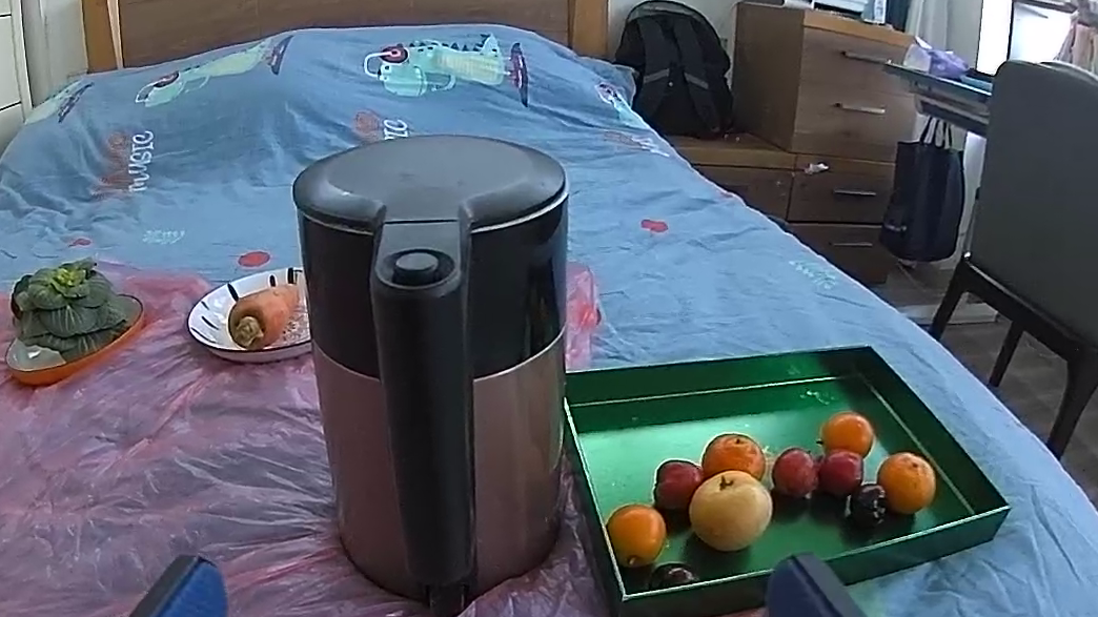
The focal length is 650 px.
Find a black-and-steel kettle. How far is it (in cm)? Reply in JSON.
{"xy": [436, 242], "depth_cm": 22.1}
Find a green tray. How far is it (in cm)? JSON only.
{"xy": [629, 417], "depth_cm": 50.0}
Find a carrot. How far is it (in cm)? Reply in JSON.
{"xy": [261, 317], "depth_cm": 52.9}
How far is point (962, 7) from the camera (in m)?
1.438
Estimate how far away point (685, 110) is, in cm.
168.1
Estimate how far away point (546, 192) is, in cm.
27.5
